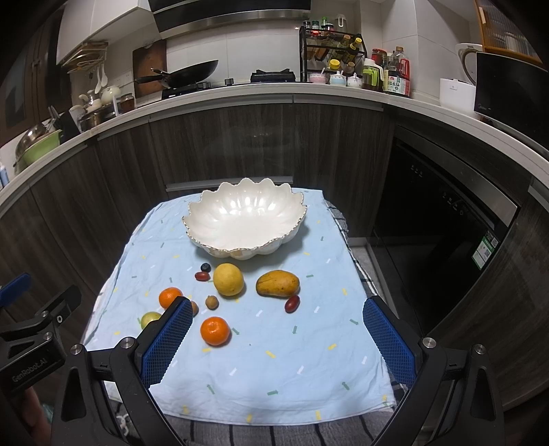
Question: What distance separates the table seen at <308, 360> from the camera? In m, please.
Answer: 0.268 m

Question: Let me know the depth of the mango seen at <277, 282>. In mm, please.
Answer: 350 mm

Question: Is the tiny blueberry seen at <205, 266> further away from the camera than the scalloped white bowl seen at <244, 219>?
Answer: no

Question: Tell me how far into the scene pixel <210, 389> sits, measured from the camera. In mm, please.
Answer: 232 mm

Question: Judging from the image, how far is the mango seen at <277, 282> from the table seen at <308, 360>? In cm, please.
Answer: 13.9 cm

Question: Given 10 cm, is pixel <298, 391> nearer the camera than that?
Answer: no

